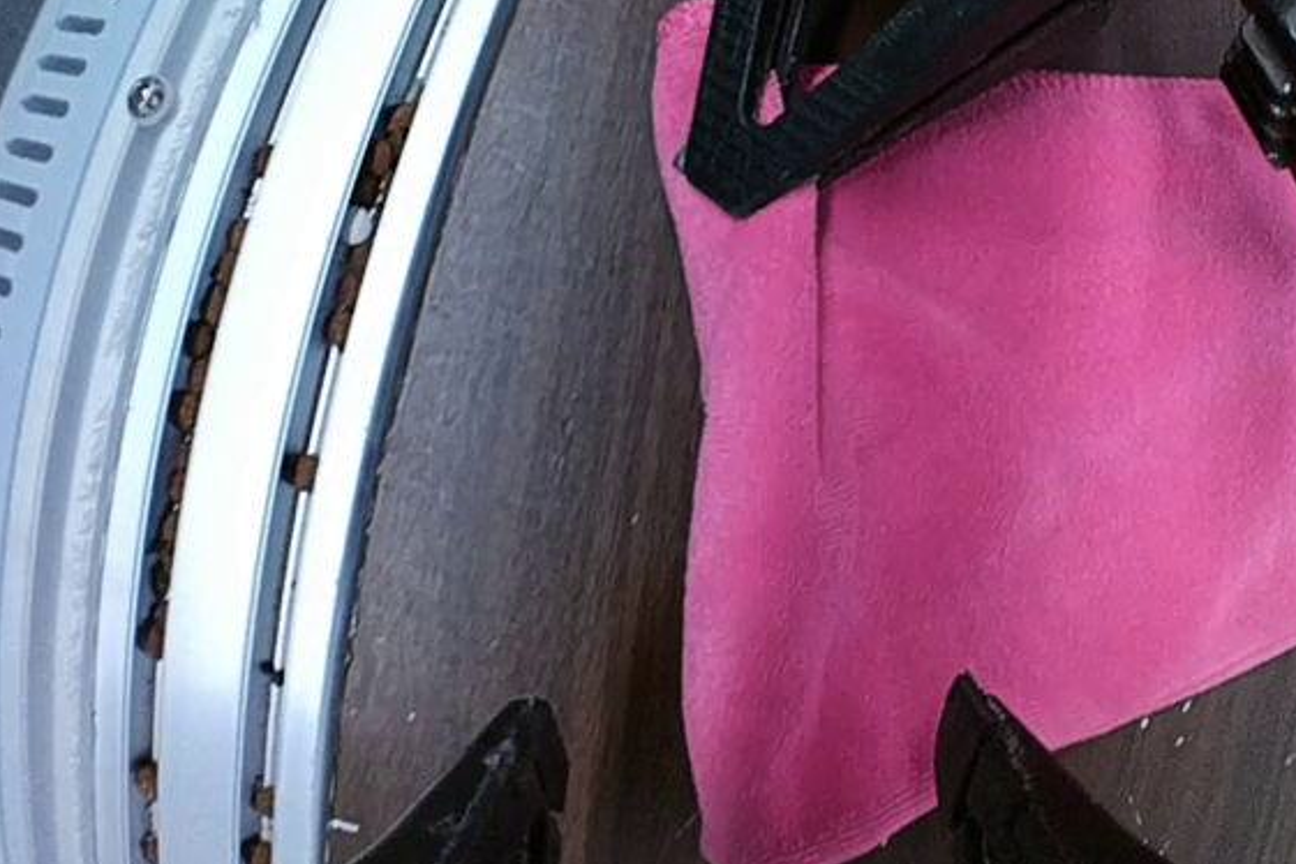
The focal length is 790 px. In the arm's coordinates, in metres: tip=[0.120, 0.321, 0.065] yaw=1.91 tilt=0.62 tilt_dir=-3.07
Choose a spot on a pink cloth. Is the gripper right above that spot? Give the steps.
Pink cloth: pixel (1066, 430)
Spot straight below the gripper: (722, 682)
Gap right in the image ~ 0.076 m
Gap up in the image ~ 0.041 m
Image right, in the arm's axes = (cos(yaw), sin(yaw)) = (cos(1.91), sin(1.91)) = (-0.333, 0.943)
Image up, in the arm's axes = (-sin(yaw), cos(yaw)) = (-0.943, -0.333)
Move = gap right * image right + gap up * image up = 0.076 * (-0.333, 0.943) + 0.041 * (-0.943, -0.333) = (-0.064, 0.058) m
Target = tip + move = (0.120, 0.321) + (-0.064, 0.058) = (0.056, 0.379) m
Distance to move = sqrt((-0.064)**2 + 0.058**2) = 0.086 m
Lined up (within 0.02 m)? 0.086 >= 0.02, so no
